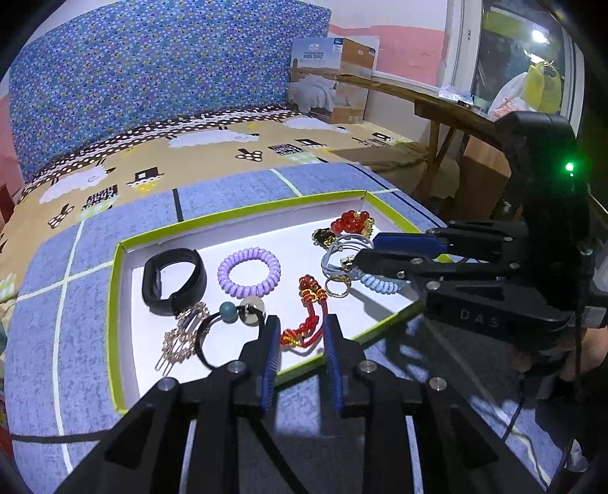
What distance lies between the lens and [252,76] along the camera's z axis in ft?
3.342

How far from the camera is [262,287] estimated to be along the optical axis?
0.588 ft

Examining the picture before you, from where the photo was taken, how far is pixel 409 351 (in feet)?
0.512

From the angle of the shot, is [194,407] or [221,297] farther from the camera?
[221,297]

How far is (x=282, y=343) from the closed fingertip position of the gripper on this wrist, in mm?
25

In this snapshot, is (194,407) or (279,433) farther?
(279,433)

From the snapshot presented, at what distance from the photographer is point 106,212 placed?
24.4 cm

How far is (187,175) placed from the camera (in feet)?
1.609

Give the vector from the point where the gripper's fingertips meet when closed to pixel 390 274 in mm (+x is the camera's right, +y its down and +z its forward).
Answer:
(57, -27, 12)

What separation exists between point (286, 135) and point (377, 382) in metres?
0.916

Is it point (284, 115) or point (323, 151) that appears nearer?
point (323, 151)

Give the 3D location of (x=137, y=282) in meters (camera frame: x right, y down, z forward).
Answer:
(-0.146, 0.018, 0.172)

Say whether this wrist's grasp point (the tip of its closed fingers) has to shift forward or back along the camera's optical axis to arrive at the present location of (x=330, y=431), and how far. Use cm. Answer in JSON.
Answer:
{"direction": "back", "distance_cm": 1.9}

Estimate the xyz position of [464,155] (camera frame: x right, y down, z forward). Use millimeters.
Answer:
(875, -566, 923)

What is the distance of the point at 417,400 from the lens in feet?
0.205

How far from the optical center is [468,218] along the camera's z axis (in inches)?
39.16

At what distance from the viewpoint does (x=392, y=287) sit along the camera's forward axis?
0.636ft

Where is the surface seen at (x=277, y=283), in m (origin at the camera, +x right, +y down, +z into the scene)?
(-0.019, 0.018, 0.190)

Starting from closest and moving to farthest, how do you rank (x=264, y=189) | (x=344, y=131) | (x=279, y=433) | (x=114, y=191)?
1. (x=279, y=433)
2. (x=264, y=189)
3. (x=114, y=191)
4. (x=344, y=131)

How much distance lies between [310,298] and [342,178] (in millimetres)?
258

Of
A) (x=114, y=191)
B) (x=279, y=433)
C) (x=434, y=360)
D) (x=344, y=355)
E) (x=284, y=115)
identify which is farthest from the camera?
(x=284, y=115)

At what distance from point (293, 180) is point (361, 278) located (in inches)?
7.98

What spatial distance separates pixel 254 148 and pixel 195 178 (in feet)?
0.873

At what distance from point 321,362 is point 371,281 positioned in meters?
0.093

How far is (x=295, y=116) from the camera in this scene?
1.132m

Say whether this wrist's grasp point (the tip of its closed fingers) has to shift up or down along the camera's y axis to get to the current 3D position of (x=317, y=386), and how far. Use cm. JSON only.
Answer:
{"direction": "down", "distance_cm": 4.4}

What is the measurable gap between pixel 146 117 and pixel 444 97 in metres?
1.338
